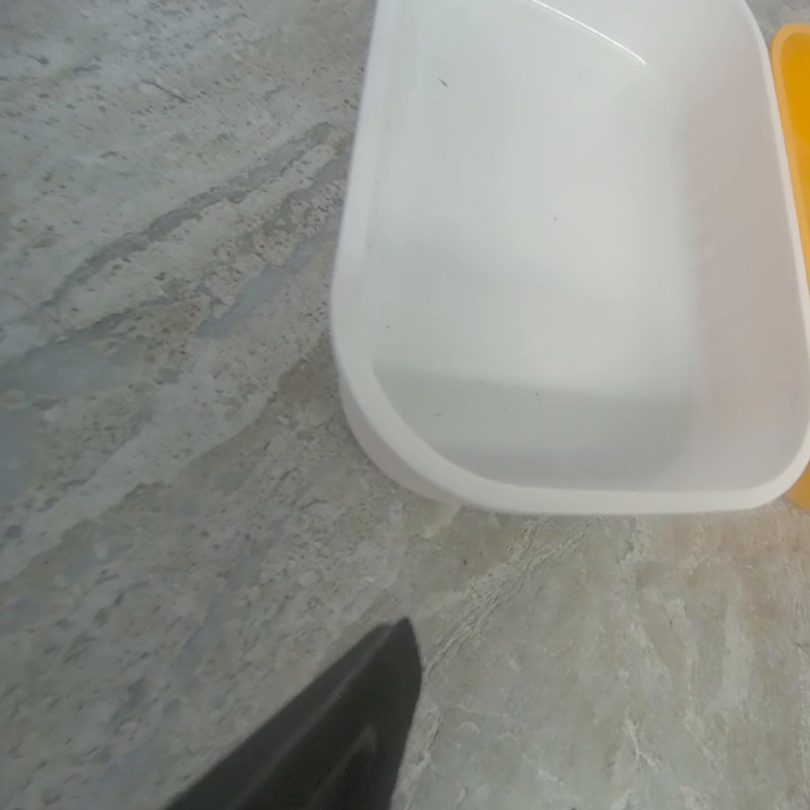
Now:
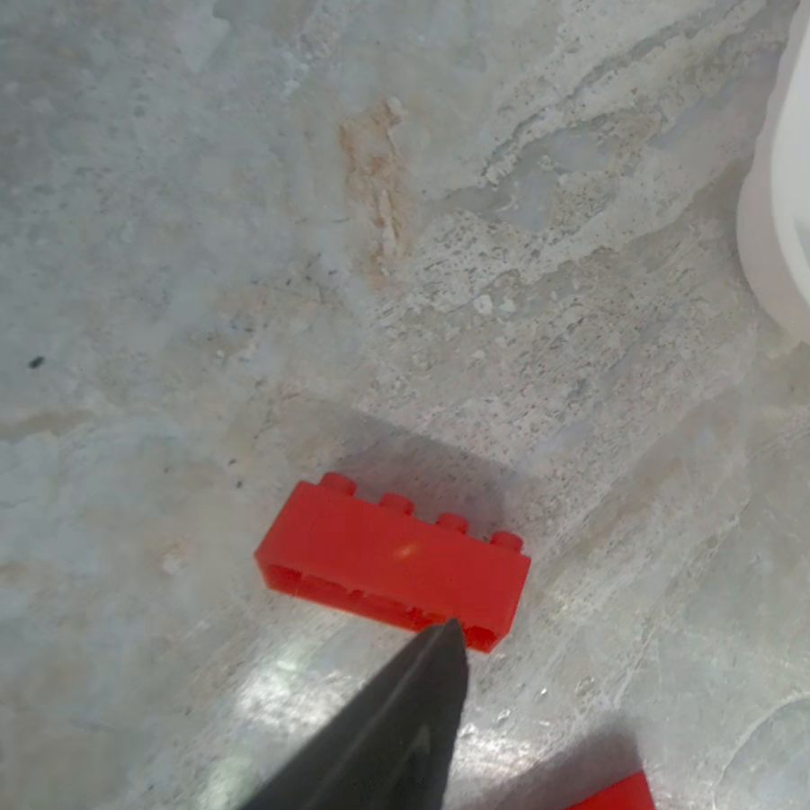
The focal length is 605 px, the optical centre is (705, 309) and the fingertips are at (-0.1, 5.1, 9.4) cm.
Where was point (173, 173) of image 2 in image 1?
out of view
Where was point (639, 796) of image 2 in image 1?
out of view
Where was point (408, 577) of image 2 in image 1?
out of view
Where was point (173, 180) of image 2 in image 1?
out of view
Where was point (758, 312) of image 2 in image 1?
[397, 491]
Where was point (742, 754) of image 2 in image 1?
out of view
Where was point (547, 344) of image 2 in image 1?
[57, 658]
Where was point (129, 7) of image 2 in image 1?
out of view
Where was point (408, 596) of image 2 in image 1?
out of view
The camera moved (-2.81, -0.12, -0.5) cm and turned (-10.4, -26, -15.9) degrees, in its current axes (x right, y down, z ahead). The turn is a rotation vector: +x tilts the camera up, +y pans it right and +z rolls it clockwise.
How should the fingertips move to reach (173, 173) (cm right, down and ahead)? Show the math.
Match in image 1: out of view, so can't triangulate
Depth ≈ 17.7 cm
Right of the camera ≈ -15.6 cm
Down from the camera ≈ -3.7 cm
From the fingertips = (right, down, depth) - fingertips = (-15.6, -3.7, 17.7) - (-0.1, 5.1, 9.4) = (-15.5, -8.8, 8.3) cm
Would closing now pinch that exact spot? no
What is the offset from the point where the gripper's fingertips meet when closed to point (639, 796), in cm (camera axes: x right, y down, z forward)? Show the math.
Match in image 1: out of view, so can't triangulate
Depth ≈ 18.4 cm
Right of the camera ≈ -2.0 cm
Down from the camera ≈ 13.9 cm
From the fingertips = (right, down, depth) - fingertips = (-2.0, 13.9, 18.4) - (-0.1, 5.1, 9.4) = (-1.9, 8.8, 9.0) cm
Would closing now pinch that exact spot? no
